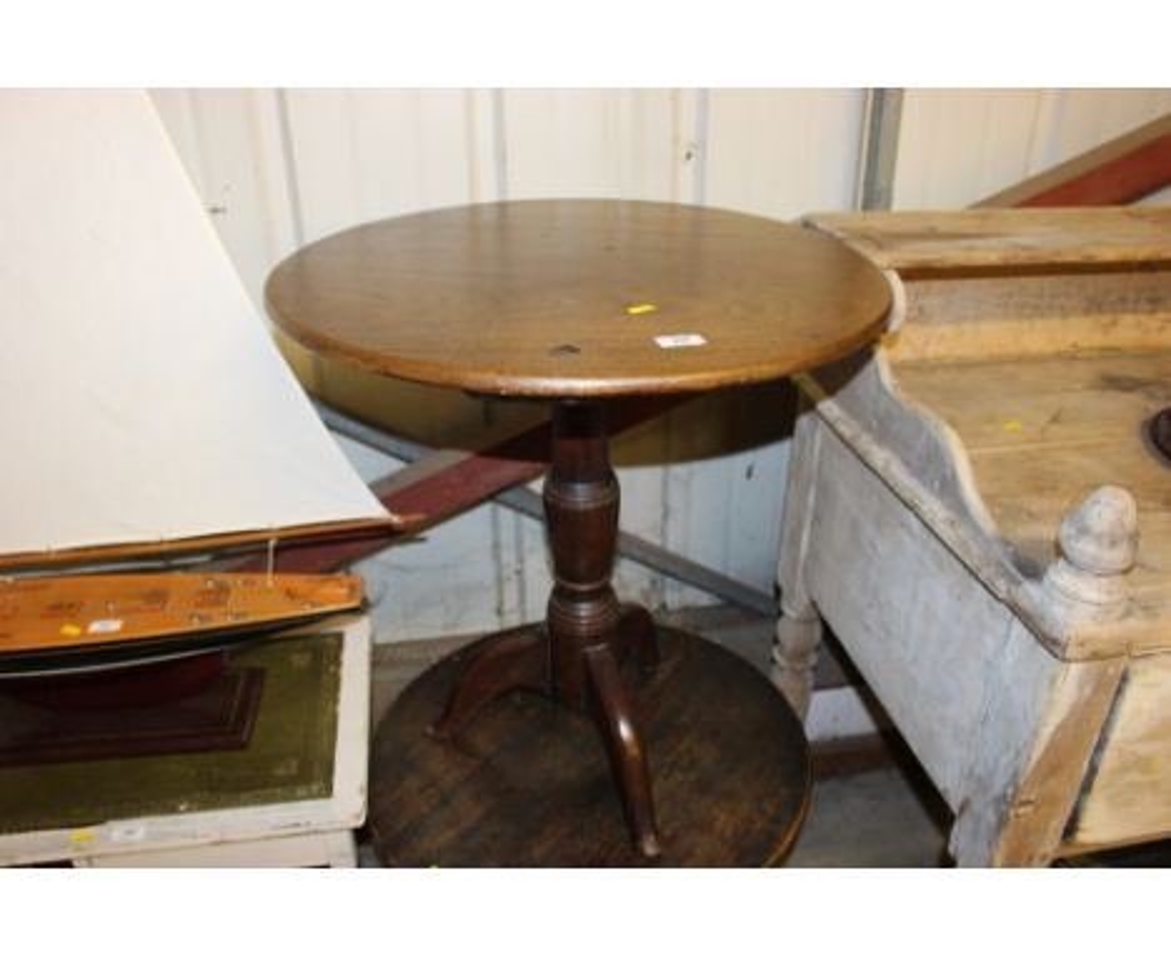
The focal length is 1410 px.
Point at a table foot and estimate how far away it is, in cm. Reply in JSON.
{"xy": [624, 747], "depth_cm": 171.0}
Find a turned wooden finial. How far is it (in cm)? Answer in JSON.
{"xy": [1097, 551], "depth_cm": 129.1}
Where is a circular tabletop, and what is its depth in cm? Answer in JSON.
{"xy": [581, 296], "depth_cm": 147.1}
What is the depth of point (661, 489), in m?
2.292
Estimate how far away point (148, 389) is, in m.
1.642
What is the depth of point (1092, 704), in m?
1.373
